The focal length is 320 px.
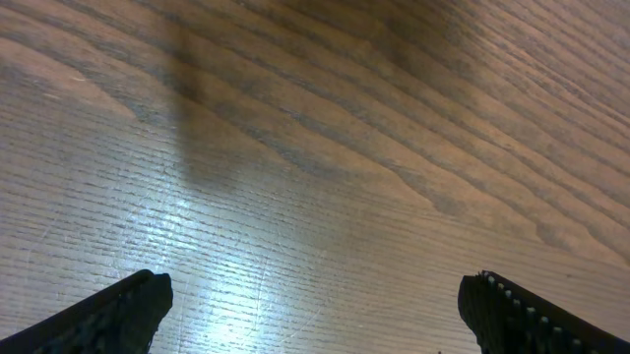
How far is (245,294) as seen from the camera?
6.89 inches

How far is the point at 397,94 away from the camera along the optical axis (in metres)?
0.166

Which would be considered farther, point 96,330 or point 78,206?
point 78,206

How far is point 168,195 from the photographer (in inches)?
6.04

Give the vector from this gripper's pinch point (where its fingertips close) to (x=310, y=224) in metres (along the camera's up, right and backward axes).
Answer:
(0.008, -0.003, -0.078)

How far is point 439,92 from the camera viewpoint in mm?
171

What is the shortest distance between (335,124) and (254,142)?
0.041 metres

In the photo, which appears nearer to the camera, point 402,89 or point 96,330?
point 96,330

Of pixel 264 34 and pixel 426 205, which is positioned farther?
pixel 426 205

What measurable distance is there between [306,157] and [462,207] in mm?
101

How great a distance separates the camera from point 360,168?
0.563 ft

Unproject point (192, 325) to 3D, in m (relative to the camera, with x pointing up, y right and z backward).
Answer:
(-0.081, -0.068, -0.173)

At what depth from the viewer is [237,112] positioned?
151 millimetres

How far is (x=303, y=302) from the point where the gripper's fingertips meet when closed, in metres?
0.097

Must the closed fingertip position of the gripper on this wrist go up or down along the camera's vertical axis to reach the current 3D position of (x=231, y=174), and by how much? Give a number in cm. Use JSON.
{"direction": "up", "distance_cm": 3.5}

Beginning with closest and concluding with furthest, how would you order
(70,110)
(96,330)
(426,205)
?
1. (96,330)
2. (70,110)
3. (426,205)

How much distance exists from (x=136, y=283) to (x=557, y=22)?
0.766 feet

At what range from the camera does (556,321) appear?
0.066m

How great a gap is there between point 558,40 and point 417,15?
0.291 feet

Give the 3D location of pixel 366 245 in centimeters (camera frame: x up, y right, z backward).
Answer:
(-3.9, 2.8, -18.4)

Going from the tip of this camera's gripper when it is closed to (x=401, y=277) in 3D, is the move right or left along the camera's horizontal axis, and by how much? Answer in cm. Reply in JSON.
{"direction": "right", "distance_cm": 5.2}

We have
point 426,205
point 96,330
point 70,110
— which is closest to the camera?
point 96,330

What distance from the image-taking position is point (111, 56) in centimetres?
13.4

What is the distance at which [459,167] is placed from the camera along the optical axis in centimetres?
18.5

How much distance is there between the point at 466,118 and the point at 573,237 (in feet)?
0.416

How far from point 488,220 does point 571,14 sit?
0.410ft

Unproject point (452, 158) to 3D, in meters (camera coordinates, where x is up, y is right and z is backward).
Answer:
(0.011, 0.077, -0.182)
